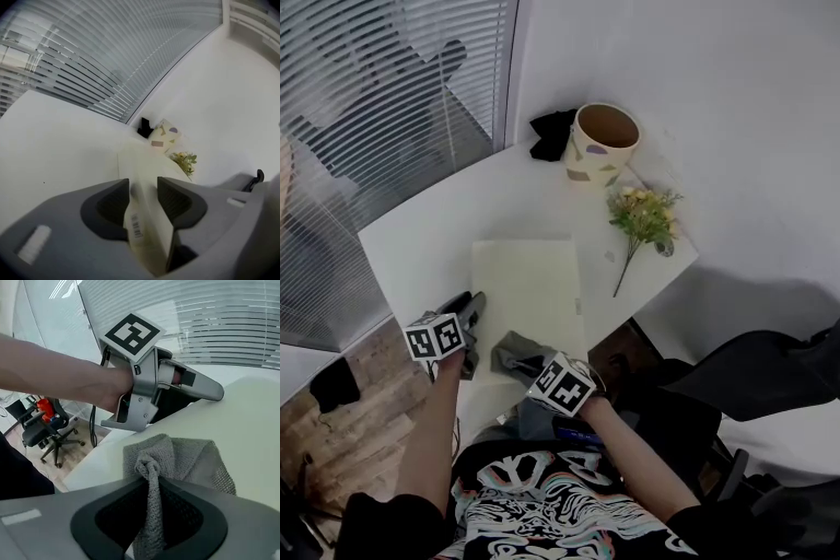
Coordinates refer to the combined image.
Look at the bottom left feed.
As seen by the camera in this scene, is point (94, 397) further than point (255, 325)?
No

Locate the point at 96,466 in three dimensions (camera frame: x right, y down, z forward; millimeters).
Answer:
(-81, 84, 219)

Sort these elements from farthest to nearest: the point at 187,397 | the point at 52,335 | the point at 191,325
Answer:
the point at 52,335 → the point at 191,325 → the point at 187,397

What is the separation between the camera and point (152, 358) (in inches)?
5.50

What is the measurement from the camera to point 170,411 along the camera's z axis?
7.85 inches

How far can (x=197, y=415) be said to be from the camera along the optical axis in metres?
0.160

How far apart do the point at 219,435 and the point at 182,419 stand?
0.055 meters

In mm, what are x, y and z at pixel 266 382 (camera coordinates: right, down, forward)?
(236, -70, 159)

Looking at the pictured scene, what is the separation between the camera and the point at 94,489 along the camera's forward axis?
0.258 feet

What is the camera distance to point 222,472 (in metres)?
0.107

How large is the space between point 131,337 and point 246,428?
181mm

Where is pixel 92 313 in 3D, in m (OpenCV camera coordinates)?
(-0.326, -0.679, 0.641)

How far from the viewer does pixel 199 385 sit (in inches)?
5.97

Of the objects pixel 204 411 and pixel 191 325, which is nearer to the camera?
pixel 204 411

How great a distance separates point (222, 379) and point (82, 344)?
3.295 feet

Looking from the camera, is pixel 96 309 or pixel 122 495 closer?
pixel 122 495

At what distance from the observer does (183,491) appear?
0.239 ft

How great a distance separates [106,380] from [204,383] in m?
0.130

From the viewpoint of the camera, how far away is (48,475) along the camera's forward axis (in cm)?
132.5

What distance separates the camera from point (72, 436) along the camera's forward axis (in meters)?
1.816

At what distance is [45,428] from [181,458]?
62.35 inches

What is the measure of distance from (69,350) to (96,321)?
510 millimetres

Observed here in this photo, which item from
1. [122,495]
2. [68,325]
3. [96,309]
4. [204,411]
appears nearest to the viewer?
[122,495]
